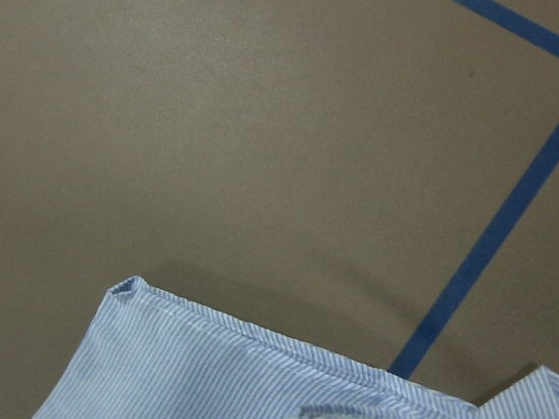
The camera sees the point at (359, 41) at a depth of 25 cm.
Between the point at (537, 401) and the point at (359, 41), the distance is 19 cm.
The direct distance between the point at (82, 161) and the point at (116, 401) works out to 13 cm.
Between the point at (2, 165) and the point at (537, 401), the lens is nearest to the point at (537, 401).
